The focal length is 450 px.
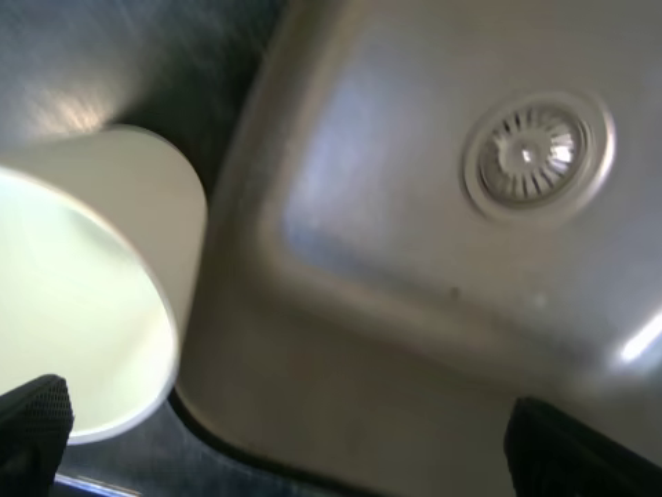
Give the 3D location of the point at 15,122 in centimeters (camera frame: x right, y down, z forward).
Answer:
(-11.8, -4.7, 15.8)

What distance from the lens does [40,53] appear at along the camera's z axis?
0.148 meters

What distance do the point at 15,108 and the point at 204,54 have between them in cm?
7.2

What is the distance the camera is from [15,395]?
77mm

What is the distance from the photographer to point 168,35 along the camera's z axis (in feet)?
0.492

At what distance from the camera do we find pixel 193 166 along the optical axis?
170mm

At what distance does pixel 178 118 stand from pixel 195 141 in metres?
0.010

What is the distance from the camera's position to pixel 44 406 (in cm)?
8.3

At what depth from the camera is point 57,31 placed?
143 mm

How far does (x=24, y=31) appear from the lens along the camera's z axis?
0.469 ft

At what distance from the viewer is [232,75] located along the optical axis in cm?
15.8

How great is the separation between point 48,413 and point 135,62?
120mm

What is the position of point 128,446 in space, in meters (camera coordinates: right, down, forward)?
(-0.107, 0.105, 0.228)

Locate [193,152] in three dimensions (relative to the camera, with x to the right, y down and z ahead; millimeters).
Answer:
(-52, -36, 168)

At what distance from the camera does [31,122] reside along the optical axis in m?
0.158
